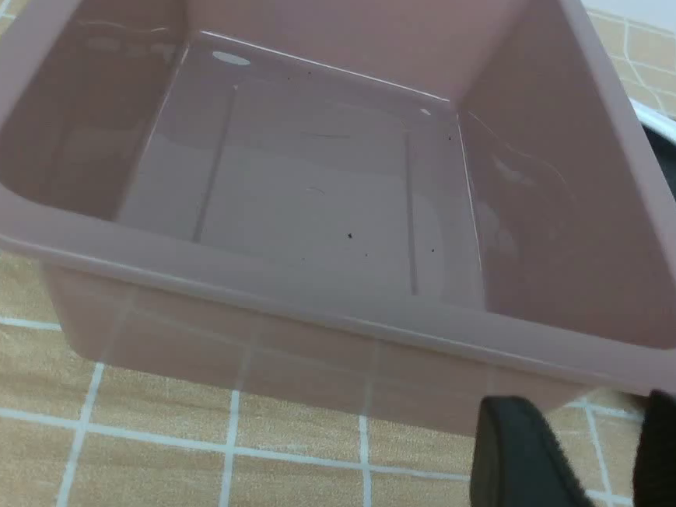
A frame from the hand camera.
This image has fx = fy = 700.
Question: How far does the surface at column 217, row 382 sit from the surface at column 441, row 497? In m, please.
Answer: 0.091

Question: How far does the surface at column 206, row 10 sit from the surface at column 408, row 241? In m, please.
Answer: 0.181

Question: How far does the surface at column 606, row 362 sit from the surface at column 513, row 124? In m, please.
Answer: 0.207

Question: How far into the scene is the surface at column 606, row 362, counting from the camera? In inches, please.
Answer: 7.5

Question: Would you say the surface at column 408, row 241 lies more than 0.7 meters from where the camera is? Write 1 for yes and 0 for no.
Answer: 0

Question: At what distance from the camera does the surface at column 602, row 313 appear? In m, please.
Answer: 0.255

